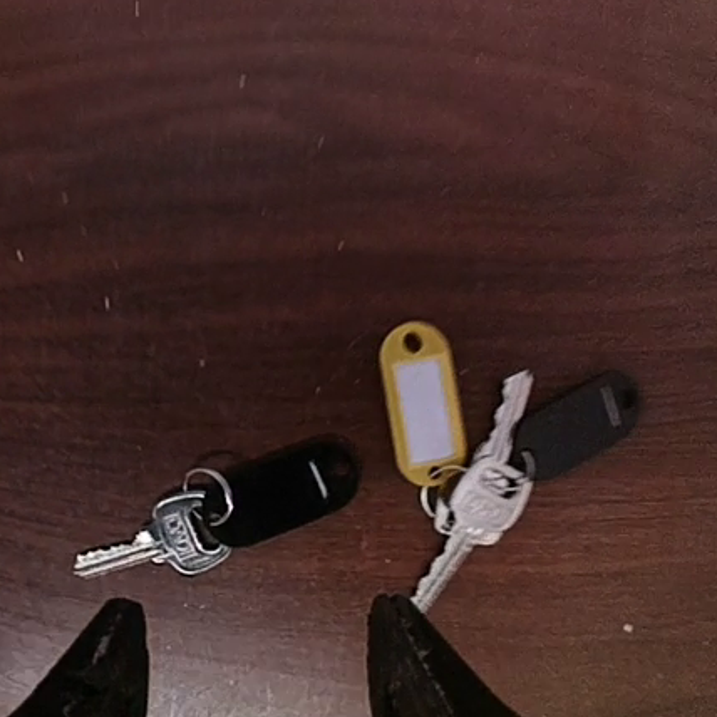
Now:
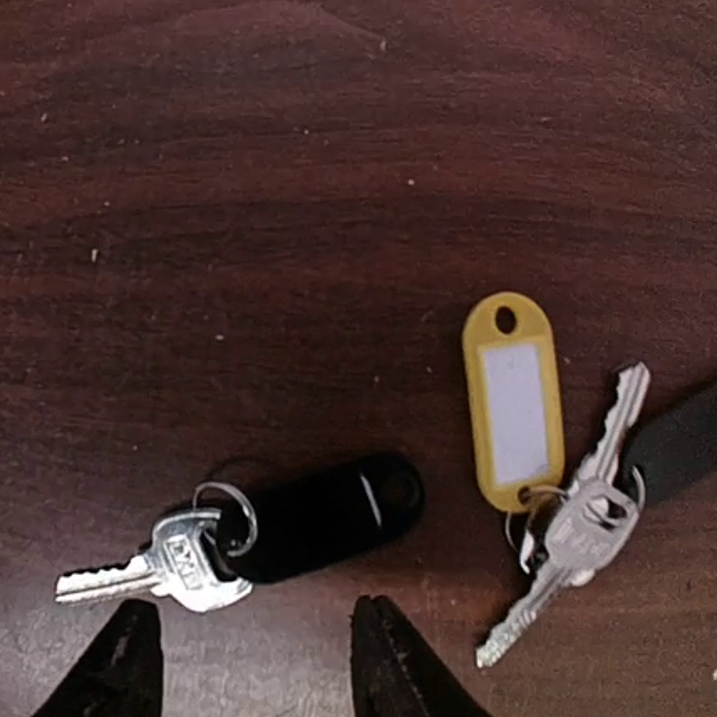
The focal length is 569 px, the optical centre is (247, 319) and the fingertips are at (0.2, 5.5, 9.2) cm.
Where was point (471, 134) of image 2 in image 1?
[388, 206]
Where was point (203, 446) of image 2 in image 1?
[191, 444]
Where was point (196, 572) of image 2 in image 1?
[187, 542]
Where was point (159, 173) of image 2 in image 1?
[156, 241]
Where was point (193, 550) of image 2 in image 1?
[184, 524]
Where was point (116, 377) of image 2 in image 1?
[124, 395]
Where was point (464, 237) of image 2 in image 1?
[381, 282]
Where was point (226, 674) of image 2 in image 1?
[210, 630]
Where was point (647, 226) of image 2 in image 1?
[526, 267]
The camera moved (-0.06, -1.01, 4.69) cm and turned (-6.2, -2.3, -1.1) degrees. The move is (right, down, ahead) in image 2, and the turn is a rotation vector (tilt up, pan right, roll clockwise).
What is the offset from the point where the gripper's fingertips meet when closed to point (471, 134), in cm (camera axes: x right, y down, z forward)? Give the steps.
Match in image 1: (388, 206)
Lens distortion: too large to triangulate
Depth ~ 12.3 cm
Right of the camera ~ 5.3 cm
Down from the camera ~ -4.4 cm
From the fingertips = (right, down, depth) - fingertips = (5.3, -4.4, 12.3) - (0.2, 5.5, 9.2) = (5.1, -9.9, 3.1) cm
Would the fingertips close on that exact spot? no
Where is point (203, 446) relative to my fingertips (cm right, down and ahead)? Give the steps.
Match in image 1: (191, 444)
Lens distortion: small
With the camera's turn undone = (191, 444) rotated by (6.2, 2.3, 1.1) degrees = (213, 380)
Parallax in y = 380 - 446 = -66 px
Pixels from centre = 380 - 319 = 61 px
Depth = (focal length * move down - pixels from centre * move ahead) / parallax = (569 * (-1.01) - 61 * 4.69) / (-66) = (-574.69 - 286.09) / (-66) = -860.78 / (-66) = 13.0 cm
Right of the camera = (x - centre x) * depth / focal length = (203 - 247) * 13.0 / 569 = -1.0 cm
Down from the camera = (y - centre y) * depth / focal length = (446 - 319) * 13.0 / 569 = 2.9 cm
From the fingertips = (right, down, depth) - fingertips = (-1.0, 2.9, 13.0) - (0.2, 5.5, 9.2) = (-1.2, -2.6, 3.8) cm
Would the fingertips close on that exact spot? no
